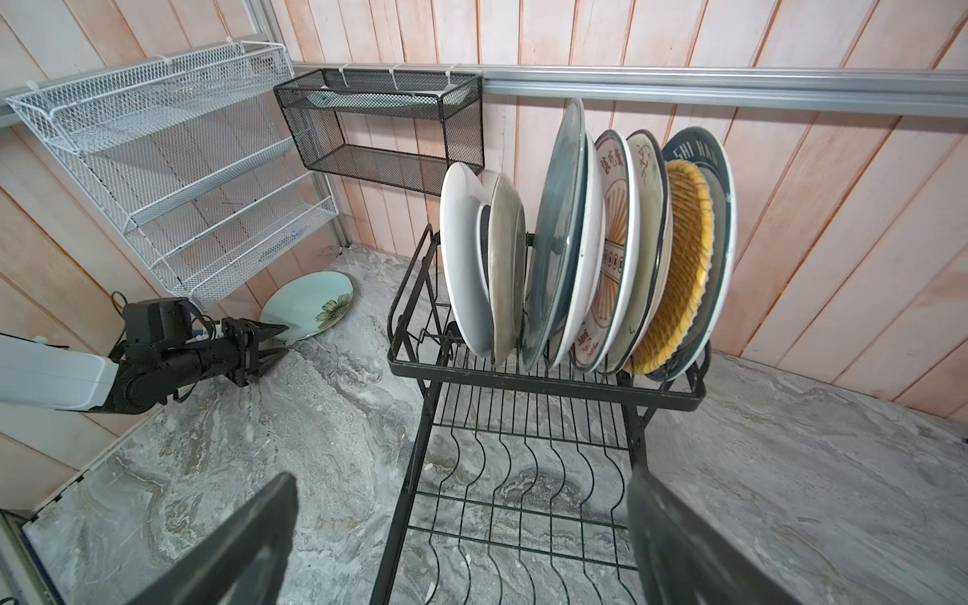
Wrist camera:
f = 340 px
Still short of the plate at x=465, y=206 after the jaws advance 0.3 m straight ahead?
No.
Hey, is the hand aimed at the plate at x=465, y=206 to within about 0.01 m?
No.
